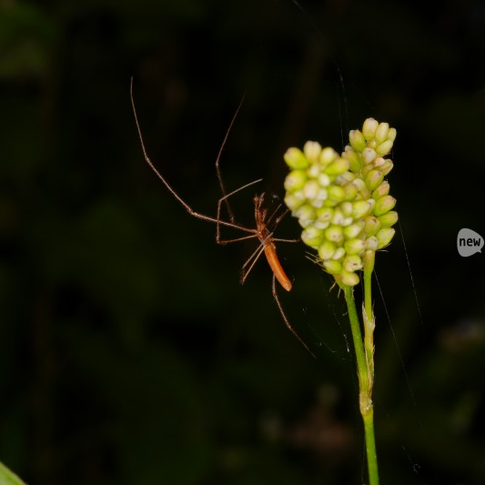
Query: Tell me how far into the scene the plant stem @ [365, 378] sits, measured from the camera.
Result: about 13.4 cm
Query: Check whether the distance from the camera to the flower bud cluster @ [345, 198] exceeds 5 cm.
Result: yes
Query: Tell me the distance from the camera to the point at [353, 211].
Result: about 13.1 cm
